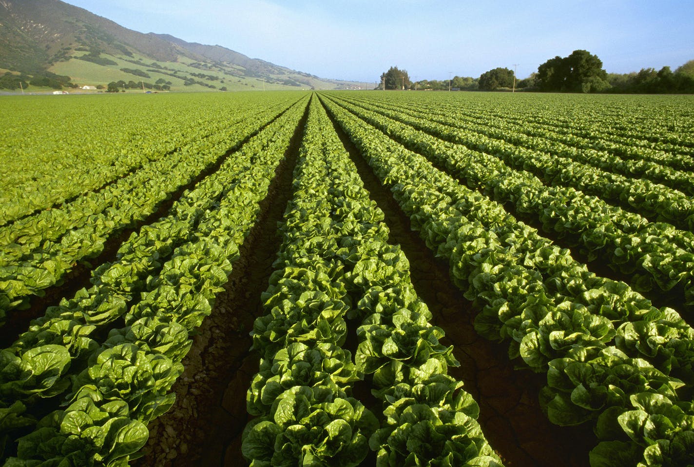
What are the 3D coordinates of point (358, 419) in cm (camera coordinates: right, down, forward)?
(11, 164, 281)

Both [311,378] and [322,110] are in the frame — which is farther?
[322,110]

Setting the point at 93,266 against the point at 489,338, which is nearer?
the point at 489,338

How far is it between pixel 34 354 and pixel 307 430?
3.05m

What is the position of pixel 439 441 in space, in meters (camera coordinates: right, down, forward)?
(0.72, 1.62, 2.47)

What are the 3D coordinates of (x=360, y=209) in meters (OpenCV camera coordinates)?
(0.31, -0.54, 7.16)

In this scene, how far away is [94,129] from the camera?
25.0 m

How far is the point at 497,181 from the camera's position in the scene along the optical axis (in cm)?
979

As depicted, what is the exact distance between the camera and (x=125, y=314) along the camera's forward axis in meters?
4.28

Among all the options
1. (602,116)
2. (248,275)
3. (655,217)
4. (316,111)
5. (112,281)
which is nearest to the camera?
(112,281)

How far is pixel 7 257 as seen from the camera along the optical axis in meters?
6.10

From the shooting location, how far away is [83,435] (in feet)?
8.79

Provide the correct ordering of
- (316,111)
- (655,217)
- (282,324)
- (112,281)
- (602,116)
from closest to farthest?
1. (282,324)
2. (112,281)
3. (655,217)
4. (602,116)
5. (316,111)

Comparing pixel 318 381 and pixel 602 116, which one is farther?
pixel 602 116

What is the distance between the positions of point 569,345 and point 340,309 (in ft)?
8.21

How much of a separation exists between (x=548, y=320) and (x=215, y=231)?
5728 millimetres

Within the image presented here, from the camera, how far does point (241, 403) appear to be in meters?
4.09

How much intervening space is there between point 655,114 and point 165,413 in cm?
3761

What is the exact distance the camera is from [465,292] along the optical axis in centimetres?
493

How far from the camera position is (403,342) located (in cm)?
350

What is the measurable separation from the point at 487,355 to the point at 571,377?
164cm

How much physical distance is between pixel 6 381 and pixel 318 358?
3.16 metres

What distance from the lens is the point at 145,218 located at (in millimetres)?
8750
